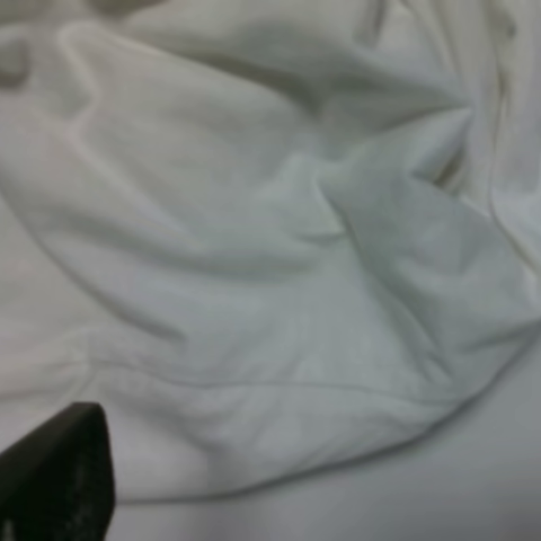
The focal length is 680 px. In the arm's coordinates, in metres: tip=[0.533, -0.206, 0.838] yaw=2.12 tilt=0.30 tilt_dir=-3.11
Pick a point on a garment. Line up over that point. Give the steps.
Garment: pixel (287, 222)
Going straight down, the gripper lands at: (326, 348)
Error right in the image ≈ -0.010 m
Error up in the image ≈ 0.035 m
Image right, in the arm's axes = (cos(yaw), sin(yaw)) = (cos(2.12), sin(2.12)) = (-0.522, 0.853)
Image up, in the arm's axes = (-sin(yaw), cos(yaw)) = (-0.853, -0.522)
Move = error right × image right + error up × image up = -0.010 × (-0.522, 0.853) + 0.035 × (-0.853, -0.522) = (-0.025, -0.027) m
New position = tip + move = (0.533, -0.206) + (-0.025, -0.027) = (0.508, -0.233) m
Distance to move = √((-0.025)² + (-0.027)²) = 0.037 m
Lined up already (within 0.02 m)? 0.037 ≥ 0.02, so no
